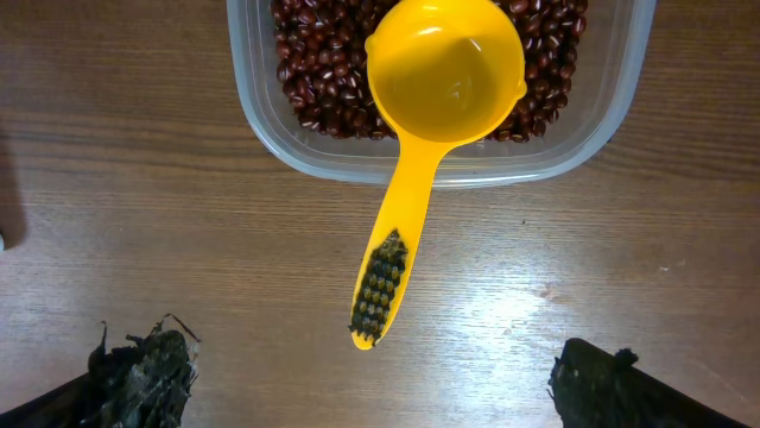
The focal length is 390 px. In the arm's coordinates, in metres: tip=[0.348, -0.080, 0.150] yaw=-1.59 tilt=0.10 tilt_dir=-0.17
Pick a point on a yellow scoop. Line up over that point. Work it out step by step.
Yellow scoop: pixel (445, 71)
Going straight down, the gripper lands at: (374, 243)
Gap right in the picture ≈ 0.030 m
Gap up in the picture ≈ 0.068 m
Picture right, in the arm's axes = (cos(yaw), sin(yaw)) = (cos(-1.59), sin(-1.59)) = (-0.019, -1.000)
Picture up, in the arm's axes = (-sin(yaw), cos(yaw)) = (1.000, -0.019)
Move = gap right × picture right + gap up × picture up = 0.030 × (-0.019, -1.000) + 0.068 × (1.000, -0.019) = (0.067, -0.031) m
Target = tip + move = (0.348, -0.080) + (0.067, -0.031) = (0.415, -0.111) m
Distance to move = √(0.067² + (-0.031)²) = 0.074 m
Lined up already (within 0.02 m)? 0.074 ≥ 0.02, so no
